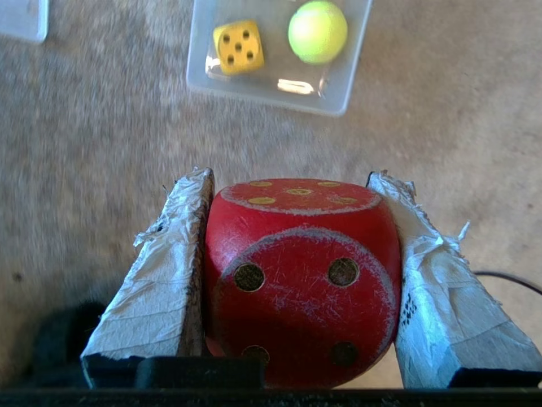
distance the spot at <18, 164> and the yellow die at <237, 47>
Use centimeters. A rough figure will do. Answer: 35 cm
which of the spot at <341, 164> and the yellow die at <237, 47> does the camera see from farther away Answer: The spot at <341, 164>
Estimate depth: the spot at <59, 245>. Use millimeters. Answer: 544 mm
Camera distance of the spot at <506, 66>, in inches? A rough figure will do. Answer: 19 in
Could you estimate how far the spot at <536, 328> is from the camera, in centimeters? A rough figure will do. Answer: 66 cm
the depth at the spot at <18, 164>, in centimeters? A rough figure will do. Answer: 50 cm
